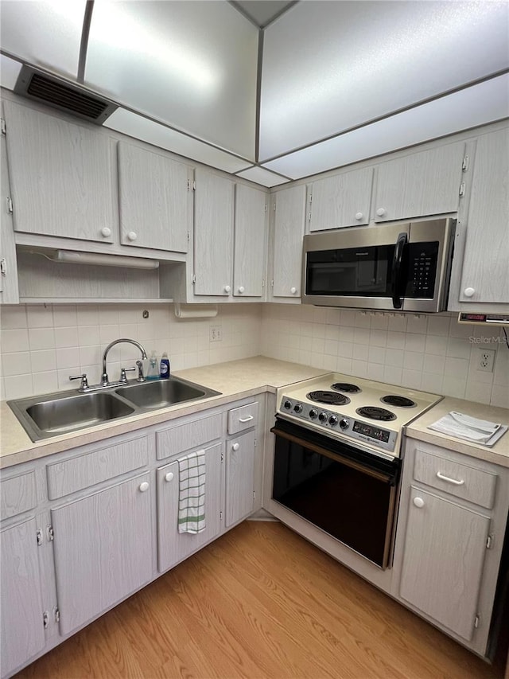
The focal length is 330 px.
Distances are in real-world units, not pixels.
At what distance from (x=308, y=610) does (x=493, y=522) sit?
98 centimetres

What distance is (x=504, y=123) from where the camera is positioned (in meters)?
1.39

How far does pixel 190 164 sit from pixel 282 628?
2.44m

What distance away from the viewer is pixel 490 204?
144 centimetres

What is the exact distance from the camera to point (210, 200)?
2016 millimetres

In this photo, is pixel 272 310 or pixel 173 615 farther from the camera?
pixel 272 310

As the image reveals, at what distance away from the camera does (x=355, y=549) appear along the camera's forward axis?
1704mm

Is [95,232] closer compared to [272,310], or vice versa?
[95,232]

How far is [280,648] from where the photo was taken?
147cm

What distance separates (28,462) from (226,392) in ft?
3.18

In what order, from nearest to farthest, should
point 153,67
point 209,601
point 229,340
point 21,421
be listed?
point 153,67
point 21,421
point 209,601
point 229,340

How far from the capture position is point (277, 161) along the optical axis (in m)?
1.87

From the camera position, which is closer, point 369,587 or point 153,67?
point 153,67

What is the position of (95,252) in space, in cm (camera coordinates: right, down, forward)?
(-78, -42, 161)

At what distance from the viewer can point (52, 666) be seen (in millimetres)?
1359

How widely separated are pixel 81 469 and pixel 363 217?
1838 mm

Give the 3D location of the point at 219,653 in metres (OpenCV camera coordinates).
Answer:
(-0.15, 1.37, 1.44)

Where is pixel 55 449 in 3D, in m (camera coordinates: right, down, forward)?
(-0.74, 0.41, 1.22)

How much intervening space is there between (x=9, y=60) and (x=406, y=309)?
1.83 m

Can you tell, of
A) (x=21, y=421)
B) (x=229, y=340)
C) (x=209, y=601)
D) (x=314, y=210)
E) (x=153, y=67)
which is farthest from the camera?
(x=229, y=340)

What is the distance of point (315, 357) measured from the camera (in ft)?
8.28

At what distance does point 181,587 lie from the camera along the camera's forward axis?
1.75 m

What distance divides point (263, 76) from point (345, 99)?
13.4 inches
